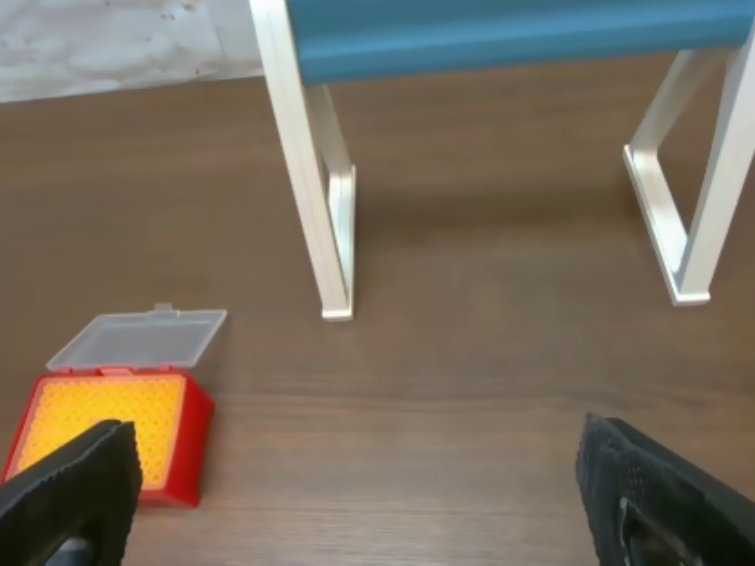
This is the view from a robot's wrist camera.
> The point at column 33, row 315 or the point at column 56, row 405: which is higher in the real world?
The point at column 56, row 405.
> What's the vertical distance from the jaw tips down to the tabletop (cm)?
35 cm.
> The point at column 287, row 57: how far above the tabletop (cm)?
23 cm.
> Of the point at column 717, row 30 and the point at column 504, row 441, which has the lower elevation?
The point at column 504, row 441.
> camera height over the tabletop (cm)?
45 cm.
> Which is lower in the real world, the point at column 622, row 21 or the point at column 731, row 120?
The point at column 731, row 120.
